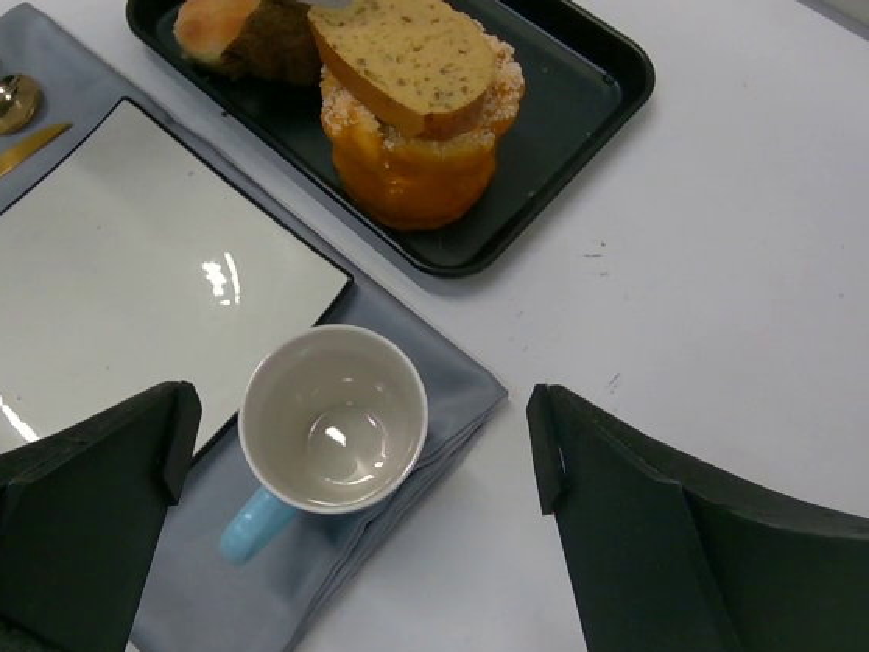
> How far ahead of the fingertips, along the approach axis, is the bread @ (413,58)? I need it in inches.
About 9.2 inches.
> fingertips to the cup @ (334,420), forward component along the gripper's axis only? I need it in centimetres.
About 9.8 centimetres.
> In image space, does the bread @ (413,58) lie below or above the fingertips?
Above.
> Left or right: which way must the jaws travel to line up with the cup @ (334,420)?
Left.
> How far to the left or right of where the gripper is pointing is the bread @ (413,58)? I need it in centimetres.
2.0 centimetres right.
